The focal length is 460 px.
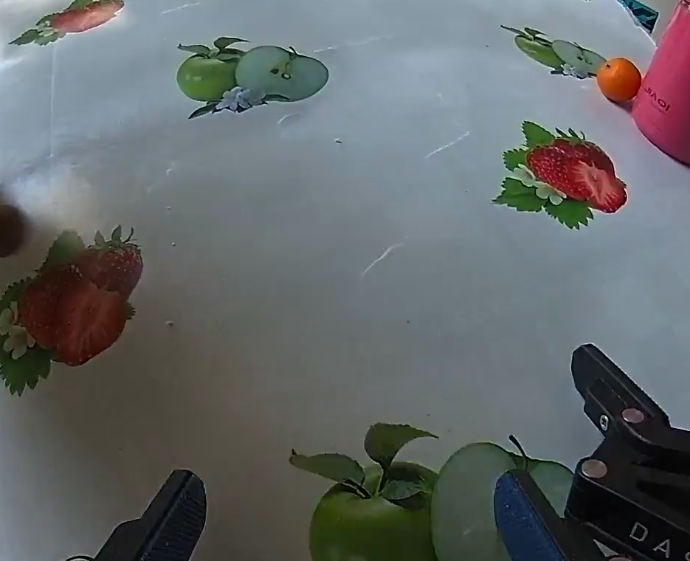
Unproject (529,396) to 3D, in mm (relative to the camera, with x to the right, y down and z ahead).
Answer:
(69, 41, 155)

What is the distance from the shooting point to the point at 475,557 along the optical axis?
0.381ft

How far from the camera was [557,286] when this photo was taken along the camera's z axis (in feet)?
0.624

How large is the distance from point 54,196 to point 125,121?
0.195 ft

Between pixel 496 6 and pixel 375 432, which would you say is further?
pixel 496 6

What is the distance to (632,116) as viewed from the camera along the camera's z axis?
27.7 centimetres

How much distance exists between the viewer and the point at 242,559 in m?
0.111

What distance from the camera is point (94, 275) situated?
166 mm

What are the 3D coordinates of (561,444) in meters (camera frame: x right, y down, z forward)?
(0.079, 0.057, 0.144)

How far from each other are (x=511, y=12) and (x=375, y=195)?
12.73 inches

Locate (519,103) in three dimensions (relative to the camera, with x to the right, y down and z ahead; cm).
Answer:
(11.7, -12.5, 28.0)

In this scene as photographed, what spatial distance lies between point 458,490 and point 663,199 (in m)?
0.237

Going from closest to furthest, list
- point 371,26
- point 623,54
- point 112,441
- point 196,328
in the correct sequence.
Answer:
point 112,441 → point 196,328 → point 371,26 → point 623,54

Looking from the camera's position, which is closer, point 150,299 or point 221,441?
point 221,441

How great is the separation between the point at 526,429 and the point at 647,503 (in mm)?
61

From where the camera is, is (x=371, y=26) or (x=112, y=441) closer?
(x=112, y=441)

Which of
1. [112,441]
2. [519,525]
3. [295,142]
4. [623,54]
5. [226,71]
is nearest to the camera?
[519,525]

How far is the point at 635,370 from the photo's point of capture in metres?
0.167

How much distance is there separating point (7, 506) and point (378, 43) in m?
0.345

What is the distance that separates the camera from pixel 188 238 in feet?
0.603

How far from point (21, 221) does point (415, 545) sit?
8.50 inches

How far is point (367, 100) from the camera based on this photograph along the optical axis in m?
0.261

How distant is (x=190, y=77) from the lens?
24.4 centimetres
